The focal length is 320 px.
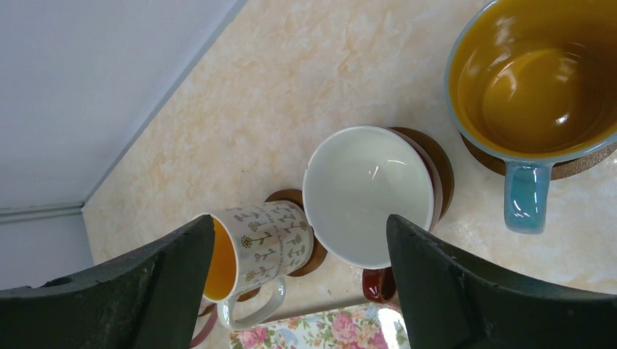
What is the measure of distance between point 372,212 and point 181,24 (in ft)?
1.34

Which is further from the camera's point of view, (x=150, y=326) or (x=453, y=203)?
(x=453, y=203)

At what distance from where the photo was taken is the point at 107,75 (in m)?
0.51

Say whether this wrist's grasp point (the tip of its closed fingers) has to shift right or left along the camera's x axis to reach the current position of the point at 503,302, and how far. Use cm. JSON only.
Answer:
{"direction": "right", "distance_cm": 4.3}

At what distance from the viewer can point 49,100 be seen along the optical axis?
20.39 inches

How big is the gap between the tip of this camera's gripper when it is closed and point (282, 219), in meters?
0.19

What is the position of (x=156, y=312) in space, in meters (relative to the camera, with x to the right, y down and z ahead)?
(-0.043, 0.039, 0.089)

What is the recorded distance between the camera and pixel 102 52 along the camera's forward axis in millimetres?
471

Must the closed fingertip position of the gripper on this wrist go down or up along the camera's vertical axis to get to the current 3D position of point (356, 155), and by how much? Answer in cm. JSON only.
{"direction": "up", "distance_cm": 4.0}

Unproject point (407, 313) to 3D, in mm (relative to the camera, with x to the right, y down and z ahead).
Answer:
(38, 53, 120)

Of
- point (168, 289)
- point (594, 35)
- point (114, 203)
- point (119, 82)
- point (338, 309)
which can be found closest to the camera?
point (168, 289)

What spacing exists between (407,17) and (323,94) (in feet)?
0.39

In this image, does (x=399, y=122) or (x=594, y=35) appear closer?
(x=594, y=35)

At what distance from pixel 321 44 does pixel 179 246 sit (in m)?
0.32

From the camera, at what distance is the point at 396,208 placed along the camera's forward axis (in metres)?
0.31

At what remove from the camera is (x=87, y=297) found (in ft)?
0.20

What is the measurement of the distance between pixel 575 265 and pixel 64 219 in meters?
1.08

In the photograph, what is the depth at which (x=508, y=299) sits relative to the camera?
0.200 feet

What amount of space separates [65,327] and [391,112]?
1.009 feet

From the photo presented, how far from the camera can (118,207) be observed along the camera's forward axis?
722mm

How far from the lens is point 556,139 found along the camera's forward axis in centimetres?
23.2

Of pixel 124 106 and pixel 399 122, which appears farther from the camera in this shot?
pixel 124 106

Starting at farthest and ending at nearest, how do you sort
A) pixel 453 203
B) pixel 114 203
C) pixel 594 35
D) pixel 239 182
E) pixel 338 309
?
pixel 114 203, pixel 239 182, pixel 338 309, pixel 453 203, pixel 594 35

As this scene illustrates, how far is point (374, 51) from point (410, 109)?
0.243 ft

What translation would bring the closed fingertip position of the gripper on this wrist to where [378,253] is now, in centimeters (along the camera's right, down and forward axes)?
(6.0, 4.1, 10.2)

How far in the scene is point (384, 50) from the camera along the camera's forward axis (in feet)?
1.05

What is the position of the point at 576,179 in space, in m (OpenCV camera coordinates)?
(0.202, 0.003, 0.234)
